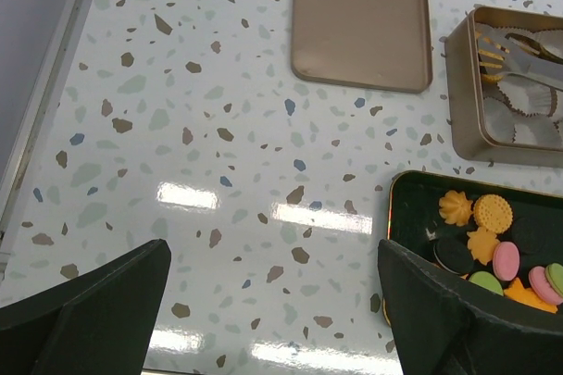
To get to the spot where the orange cookie at (482, 242) is, the dark round at (451, 254) should go, by the camera's axes, 0.045 m to the right, 0.010 m up and 0.018 m forward.
Horizontally, the dark tray at (417, 223) falls on this side of the gripper in the photo: right
